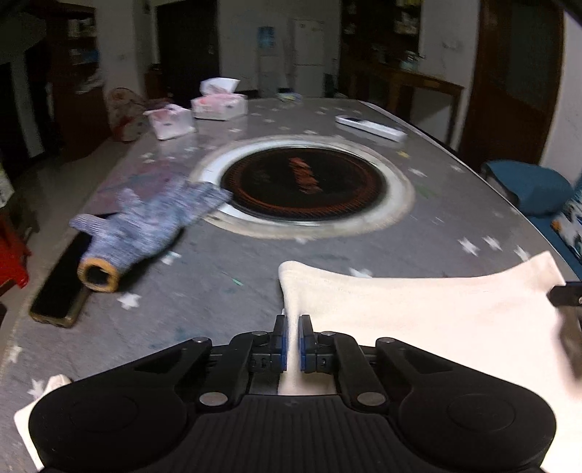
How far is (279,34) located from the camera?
3.268 meters

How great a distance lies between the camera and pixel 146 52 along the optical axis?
2700mm

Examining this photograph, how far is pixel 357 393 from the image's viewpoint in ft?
0.212

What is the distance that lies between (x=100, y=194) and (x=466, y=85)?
258.0 centimetres

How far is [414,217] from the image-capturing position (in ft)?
0.954

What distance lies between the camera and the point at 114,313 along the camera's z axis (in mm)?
188

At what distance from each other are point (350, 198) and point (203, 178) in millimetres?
206

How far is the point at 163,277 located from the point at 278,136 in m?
0.375

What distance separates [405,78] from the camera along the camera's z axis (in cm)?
158.3

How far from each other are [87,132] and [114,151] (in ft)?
2.268

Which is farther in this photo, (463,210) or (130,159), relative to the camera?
(130,159)

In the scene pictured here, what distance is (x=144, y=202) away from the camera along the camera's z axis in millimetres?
287

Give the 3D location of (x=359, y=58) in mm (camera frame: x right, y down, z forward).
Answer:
(1067, -3157, 3370)

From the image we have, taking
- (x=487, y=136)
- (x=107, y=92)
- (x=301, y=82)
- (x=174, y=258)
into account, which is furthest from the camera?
(x=301, y=82)

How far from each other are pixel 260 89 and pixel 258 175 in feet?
14.526

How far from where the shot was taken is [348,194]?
327mm

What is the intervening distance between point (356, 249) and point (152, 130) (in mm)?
630

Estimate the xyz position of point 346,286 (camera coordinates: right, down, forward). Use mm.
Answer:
(38, 21, 190)

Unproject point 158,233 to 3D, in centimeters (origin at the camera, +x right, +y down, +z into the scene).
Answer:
(-12.6, -2.1, 23.2)

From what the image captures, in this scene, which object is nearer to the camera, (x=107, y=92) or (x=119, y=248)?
(x=119, y=248)

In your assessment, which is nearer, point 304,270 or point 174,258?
point 304,270

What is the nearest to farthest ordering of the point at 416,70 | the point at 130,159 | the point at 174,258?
the point at 174,258 → the point at 130,159 → the point at 416,70

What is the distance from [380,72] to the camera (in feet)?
5.576
